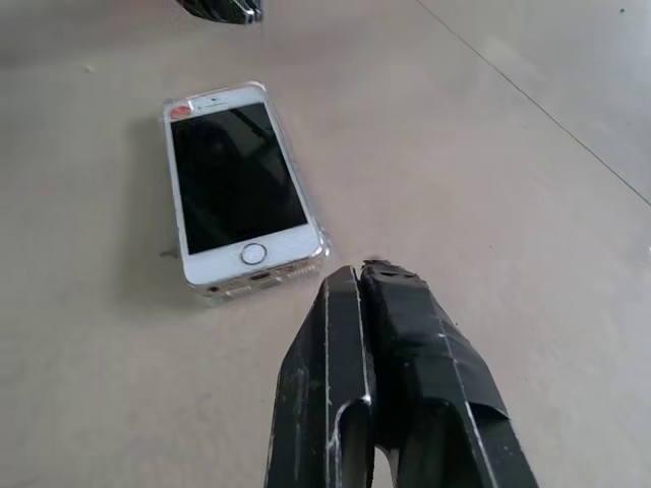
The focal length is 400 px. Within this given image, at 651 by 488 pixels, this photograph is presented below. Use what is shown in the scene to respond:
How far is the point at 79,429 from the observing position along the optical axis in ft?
0.47

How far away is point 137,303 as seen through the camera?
167mm

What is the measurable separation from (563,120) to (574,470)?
6.51 inches

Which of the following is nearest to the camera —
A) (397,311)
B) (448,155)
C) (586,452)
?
(397,311)

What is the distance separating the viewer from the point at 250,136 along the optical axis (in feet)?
0.66

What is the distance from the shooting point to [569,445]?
13.3cm

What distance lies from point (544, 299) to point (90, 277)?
0.19m

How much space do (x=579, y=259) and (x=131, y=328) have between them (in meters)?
0.19

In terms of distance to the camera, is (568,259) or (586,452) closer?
(586,452)

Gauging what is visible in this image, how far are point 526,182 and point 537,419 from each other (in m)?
0.11

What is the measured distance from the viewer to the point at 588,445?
133 mm

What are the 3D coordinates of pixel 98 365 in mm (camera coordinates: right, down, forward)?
(-86, 47, 155)

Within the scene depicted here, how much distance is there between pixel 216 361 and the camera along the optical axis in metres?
0.15

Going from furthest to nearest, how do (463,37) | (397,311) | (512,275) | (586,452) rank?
(463,37) > (512,275) > (586,452) > (397,311)

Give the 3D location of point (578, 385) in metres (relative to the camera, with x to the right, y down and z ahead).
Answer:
(0.093, 0.051, 0.143)

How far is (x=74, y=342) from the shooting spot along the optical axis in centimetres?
15.9

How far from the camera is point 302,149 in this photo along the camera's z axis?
0.20 m

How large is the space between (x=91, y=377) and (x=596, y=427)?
184 mm

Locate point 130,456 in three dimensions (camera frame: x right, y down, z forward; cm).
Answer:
(-6.6, 7.4, 13.8)

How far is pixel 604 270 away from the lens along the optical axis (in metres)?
0.17

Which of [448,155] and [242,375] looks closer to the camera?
[242,375]

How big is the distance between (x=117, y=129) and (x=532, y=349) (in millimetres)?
228

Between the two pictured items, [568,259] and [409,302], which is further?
[568,259]
